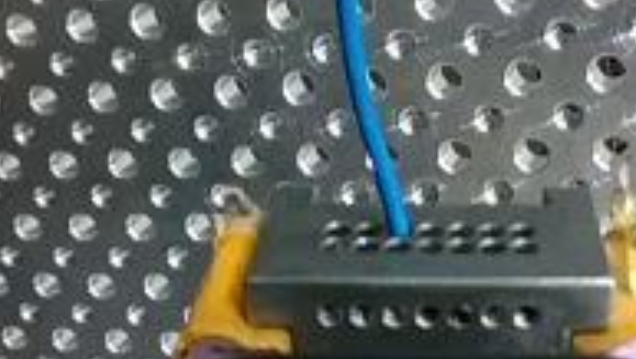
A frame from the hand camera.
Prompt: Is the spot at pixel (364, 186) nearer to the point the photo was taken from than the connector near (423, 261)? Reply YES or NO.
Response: NO

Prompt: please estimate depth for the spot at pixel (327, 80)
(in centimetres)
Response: ~26.0 centimetres

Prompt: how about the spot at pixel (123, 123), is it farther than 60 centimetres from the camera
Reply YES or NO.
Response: NO

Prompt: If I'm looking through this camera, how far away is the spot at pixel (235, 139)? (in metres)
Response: ~0.277 metres

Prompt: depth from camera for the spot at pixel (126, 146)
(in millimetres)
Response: ~288 millimetres

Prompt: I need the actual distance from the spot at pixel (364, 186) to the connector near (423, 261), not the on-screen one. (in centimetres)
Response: ~15.2 centimetres

